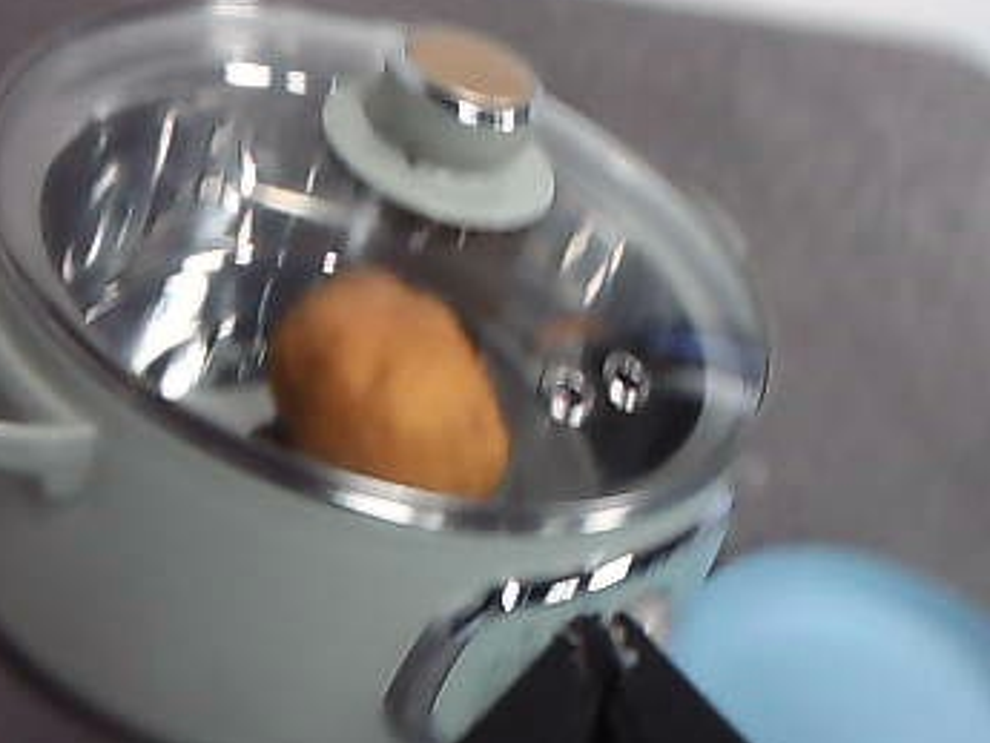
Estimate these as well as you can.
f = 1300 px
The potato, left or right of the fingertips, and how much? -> 6.3 centimeters left
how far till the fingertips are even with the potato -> 25.2 centimeters
